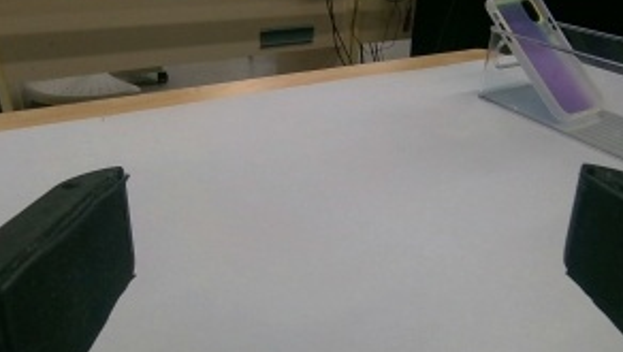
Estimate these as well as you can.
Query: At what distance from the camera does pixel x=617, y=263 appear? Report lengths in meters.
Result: 0.083
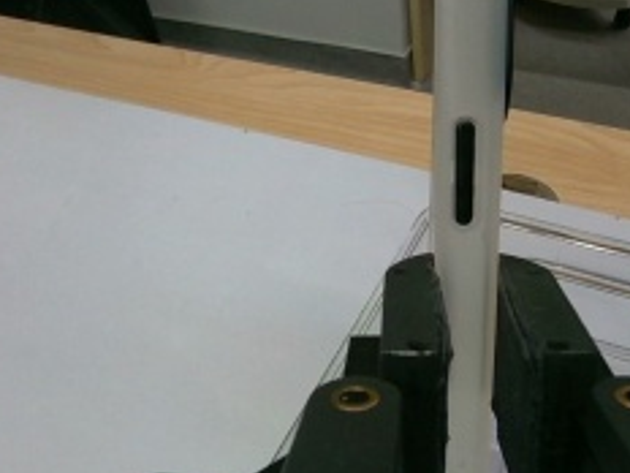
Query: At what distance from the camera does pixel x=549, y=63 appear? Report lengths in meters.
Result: 1.456
